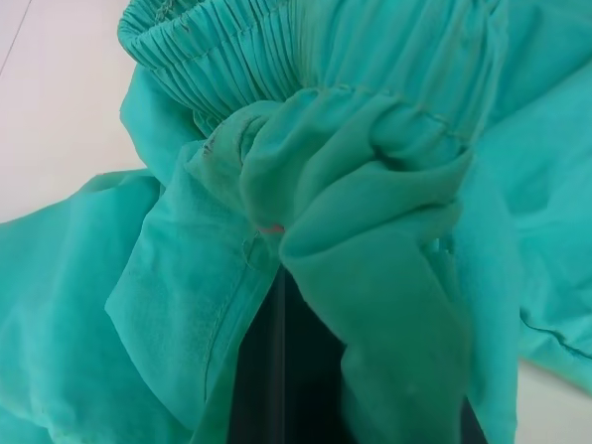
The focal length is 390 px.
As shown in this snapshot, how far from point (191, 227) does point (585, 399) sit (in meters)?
0.147

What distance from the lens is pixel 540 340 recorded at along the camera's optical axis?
12.8cm

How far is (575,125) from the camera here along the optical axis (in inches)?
4.90

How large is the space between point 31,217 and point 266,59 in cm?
12.3

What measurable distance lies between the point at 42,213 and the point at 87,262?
50 mm

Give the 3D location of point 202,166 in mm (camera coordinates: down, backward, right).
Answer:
(-14, -96, -23)

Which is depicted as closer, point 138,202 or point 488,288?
point 488,288

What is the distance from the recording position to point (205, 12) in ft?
0.295

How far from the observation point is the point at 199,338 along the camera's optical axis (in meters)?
0.100

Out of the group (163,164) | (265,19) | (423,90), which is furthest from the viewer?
(163,164)

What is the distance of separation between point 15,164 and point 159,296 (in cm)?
18.5

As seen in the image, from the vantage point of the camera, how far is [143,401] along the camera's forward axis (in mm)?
108

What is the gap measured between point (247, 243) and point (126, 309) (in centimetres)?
4.0

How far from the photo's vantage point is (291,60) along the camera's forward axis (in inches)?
3.51

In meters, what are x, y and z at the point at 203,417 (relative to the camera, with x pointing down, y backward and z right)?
(0.031, -0.062, -0.015)

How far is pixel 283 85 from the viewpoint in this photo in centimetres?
9.5

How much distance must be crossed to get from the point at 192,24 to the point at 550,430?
0.169 m

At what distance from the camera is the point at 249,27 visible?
3.59 inches

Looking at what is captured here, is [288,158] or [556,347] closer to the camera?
[288,158]

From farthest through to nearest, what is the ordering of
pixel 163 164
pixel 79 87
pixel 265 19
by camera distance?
pixel 79 87
pixel 163 164
pixel 265 19

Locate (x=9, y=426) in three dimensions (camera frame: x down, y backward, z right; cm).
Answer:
(6.7, -12.5, -9.3)

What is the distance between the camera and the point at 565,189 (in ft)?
0.415

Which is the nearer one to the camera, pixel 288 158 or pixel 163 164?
pixel 288 158
